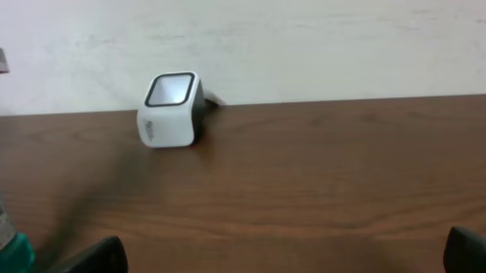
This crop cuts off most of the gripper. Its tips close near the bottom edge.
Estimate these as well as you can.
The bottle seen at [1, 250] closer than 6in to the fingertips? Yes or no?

No

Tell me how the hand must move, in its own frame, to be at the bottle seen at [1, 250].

Left: 9.5in, then down: 4.9in, then forward: 5.4in

